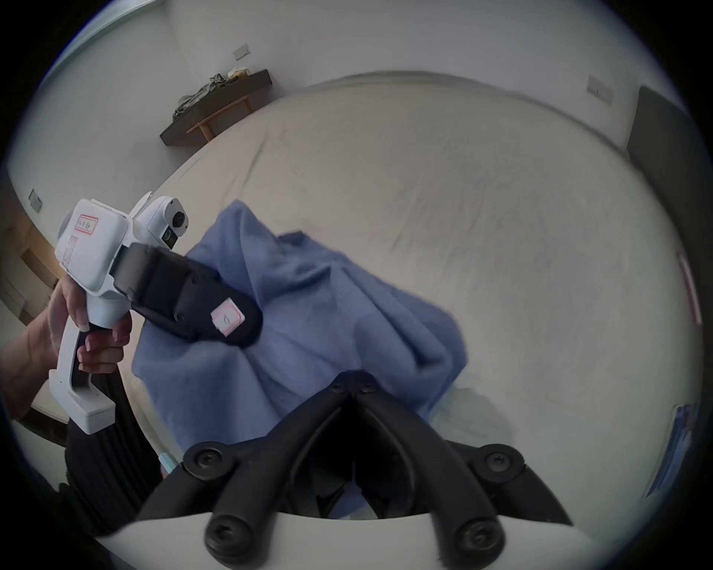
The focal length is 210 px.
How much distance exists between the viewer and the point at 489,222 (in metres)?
0.173

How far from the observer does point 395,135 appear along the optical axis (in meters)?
0.287

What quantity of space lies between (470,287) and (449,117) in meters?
0.402

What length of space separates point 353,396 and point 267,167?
0.372 metres

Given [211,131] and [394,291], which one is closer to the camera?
[394,291]

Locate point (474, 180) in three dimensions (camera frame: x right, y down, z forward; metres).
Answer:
(0.140, -0.126, 0.206)

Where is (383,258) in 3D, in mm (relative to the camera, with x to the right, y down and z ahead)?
(23, -22, 173)

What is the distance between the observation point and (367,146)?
0.913 ft

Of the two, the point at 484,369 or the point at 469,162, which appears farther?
the point at 469,162

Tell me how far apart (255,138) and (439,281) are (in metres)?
0.601

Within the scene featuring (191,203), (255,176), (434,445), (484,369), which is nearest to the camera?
(434,445)

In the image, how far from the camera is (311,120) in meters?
0.417

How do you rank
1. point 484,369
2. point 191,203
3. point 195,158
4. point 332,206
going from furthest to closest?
point 195,158 > point 191,203 > point 332,206 > point 484,369

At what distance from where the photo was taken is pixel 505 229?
166mm

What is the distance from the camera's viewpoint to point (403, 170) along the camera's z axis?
0.230 m

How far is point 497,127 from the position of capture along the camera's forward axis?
283 mm

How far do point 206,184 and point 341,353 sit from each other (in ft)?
1.572

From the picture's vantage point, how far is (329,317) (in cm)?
14.1

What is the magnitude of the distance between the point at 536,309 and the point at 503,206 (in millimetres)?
119

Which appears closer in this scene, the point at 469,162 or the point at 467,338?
the point at 467,338

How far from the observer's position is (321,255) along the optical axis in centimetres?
17.5

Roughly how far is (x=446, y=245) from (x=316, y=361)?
13.9cm

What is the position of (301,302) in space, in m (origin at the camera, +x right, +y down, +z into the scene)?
(-0.040, 0.012, 0.150)
